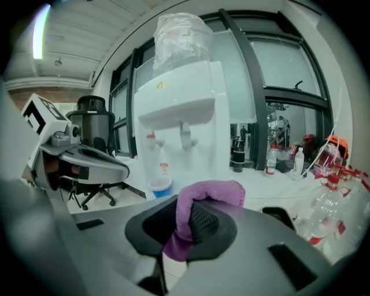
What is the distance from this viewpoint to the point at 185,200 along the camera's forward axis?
0.080 m

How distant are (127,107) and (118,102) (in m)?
0.603

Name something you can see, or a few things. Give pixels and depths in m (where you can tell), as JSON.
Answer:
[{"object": "cloth", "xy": [184, 211], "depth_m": 0.078}, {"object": "dispenser", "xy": [181, 121]}]

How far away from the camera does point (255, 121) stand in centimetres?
59.8

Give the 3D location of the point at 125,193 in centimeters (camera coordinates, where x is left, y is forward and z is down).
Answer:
(80.3, 97.0, 57.3)

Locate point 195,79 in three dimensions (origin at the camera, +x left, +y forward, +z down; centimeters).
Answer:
(-2.3, 16.3, -16.0)

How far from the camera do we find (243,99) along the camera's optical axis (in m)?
0.622

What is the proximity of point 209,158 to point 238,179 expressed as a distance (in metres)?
0.499

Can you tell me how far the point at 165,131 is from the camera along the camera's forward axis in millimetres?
261

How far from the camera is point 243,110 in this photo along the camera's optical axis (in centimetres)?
64.5

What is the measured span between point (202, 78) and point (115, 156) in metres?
2.164

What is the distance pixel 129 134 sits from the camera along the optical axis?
4.124 ft

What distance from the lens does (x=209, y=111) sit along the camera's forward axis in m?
0.192

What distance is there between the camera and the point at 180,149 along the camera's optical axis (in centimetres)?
25.0

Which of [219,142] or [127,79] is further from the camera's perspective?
[127,79]

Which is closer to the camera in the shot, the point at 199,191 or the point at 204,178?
the point at 199,191

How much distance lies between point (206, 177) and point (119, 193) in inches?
52.41

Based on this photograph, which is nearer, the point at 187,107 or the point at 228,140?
the point at 228,140
